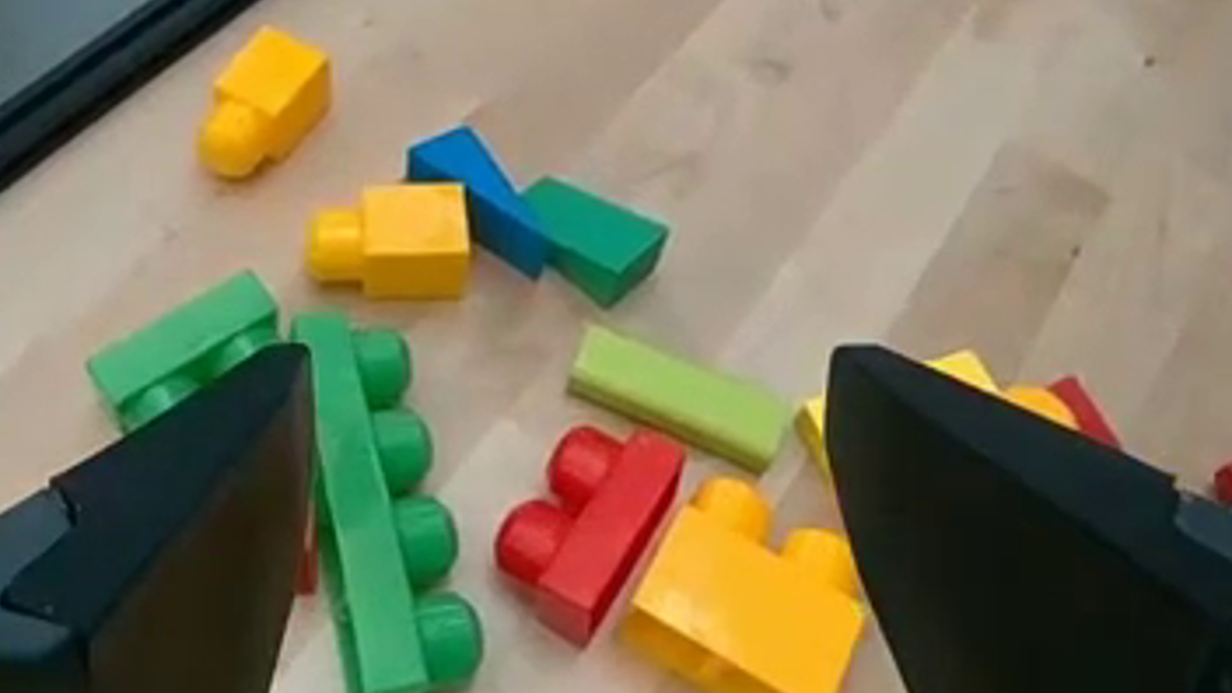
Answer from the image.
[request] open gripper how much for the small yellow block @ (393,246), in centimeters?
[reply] Roughly 4.0cm.
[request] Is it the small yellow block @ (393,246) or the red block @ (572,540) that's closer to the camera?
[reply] The red block.
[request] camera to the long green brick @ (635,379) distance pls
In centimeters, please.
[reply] Roughly 39.9cm.
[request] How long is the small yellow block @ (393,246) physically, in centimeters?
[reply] Roughly 5.7cm.
